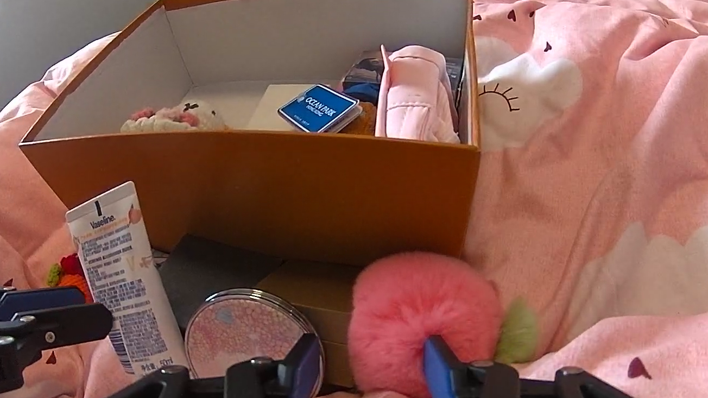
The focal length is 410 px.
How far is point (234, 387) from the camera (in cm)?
8.3
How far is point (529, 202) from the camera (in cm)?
25.7
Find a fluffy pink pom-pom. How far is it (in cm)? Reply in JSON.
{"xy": [411, 297], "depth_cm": 17.6}
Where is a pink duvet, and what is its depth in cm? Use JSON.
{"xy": [644, 206], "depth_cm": 20.1}
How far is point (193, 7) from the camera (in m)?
0.316
